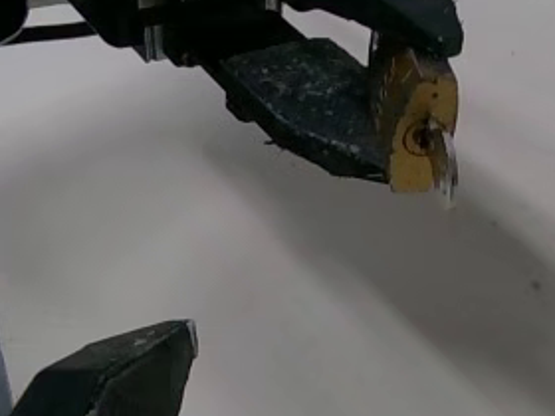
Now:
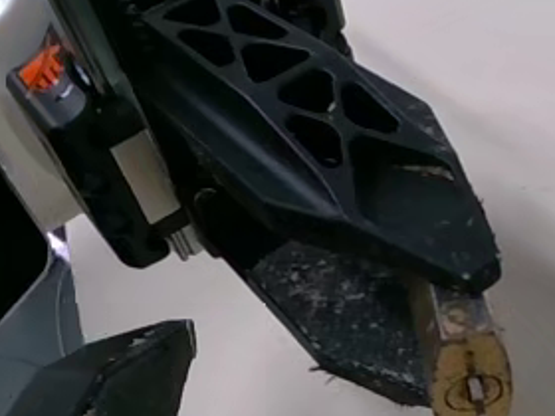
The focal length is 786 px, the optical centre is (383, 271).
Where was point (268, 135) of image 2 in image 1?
out of view
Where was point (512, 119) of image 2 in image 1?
hidden
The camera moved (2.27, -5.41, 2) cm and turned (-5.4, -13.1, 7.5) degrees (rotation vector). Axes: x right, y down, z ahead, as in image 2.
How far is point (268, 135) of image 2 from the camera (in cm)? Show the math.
Match in image 1: out of view, so can't triangulate
Estimated depth ~ 11.1 cm
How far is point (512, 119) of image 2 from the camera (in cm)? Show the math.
Match in image 1: hidden, so can't triangulate
Estimated depth ~ 26.5 cm
